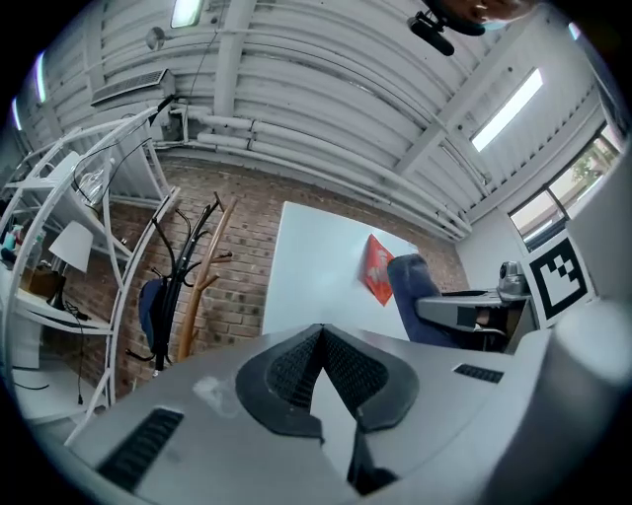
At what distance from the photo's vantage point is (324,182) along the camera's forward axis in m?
1.447

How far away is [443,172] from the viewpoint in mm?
1483

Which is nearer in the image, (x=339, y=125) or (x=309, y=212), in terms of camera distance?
(x=309, y=212)

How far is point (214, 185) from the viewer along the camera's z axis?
3.300 feet

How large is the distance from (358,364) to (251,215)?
111.7cm

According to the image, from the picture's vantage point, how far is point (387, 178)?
128.9cm

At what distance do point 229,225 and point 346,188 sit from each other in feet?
3.906

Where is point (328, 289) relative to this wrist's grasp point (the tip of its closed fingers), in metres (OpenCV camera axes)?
(0.011, 0.023, 0.182)

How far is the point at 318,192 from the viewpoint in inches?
55.10

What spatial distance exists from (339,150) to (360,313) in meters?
1.247

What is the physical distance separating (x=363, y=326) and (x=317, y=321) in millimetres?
103

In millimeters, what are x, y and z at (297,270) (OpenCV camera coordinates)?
(-41, 38, 288)

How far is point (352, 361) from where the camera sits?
74mm

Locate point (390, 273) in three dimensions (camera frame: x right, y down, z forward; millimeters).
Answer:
(97, 30, 191)

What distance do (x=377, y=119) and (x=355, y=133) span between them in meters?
0.256

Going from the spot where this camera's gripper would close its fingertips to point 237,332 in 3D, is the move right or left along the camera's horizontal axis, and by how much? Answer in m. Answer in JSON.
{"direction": "left", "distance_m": 0.428}

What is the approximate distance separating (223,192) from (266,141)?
1.852 feet

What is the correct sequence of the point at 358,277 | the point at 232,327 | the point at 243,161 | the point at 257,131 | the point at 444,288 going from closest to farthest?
the point at 358,277 < the point at 232,327 < the point at 257,131 < the point at 243,161 < the point at 444,288

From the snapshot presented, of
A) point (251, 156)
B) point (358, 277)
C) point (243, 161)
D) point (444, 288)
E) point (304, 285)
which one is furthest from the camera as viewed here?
point (444, 288)

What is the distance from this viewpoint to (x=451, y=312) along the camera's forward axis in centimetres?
11.8

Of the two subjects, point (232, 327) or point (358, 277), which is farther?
point (232, 327)

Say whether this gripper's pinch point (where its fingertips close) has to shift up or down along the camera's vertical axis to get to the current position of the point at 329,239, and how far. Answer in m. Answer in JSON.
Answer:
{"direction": "up", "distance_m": 0.083}

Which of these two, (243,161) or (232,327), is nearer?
(232,327)

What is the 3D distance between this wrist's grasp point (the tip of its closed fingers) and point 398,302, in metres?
0.117

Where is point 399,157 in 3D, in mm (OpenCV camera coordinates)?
(916, -1076, 1418)

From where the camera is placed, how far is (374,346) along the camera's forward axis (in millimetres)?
72

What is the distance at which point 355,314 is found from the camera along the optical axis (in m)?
0.288
